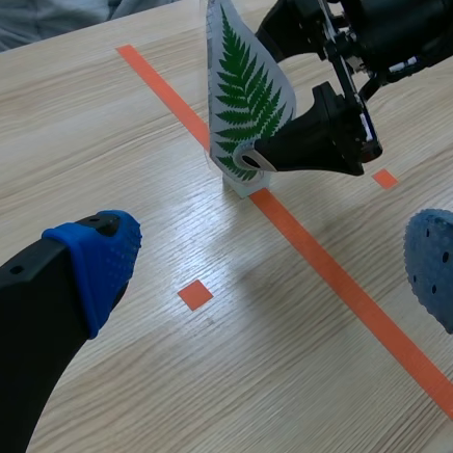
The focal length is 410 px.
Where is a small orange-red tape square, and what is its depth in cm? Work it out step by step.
Pixel: (193, 294)
Edges: (185, 302), (205, 287)
Size in pixels = sqrt((205 - 185)^2 + (302 - 287)^2) = 25 px
True size ≈ 1.9 cm
Distance = focal length * true size / size in pixels = 410 * 1.9 / 25 = 31.2 cm
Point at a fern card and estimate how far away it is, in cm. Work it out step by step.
Pixel: (251, 94)
Edges: (208, 89), (291, 87)
Size in pixels = sqrt((291 - 208)^2 + (89 - 87)^2) = 83 px
True size ≈ 6.2 cm
Distance = focal length * true size / size in pixels = 410 * 6.2 / 83 = 30.6 cm
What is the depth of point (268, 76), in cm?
28.9
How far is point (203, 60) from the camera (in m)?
0.482
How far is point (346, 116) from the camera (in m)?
0.238
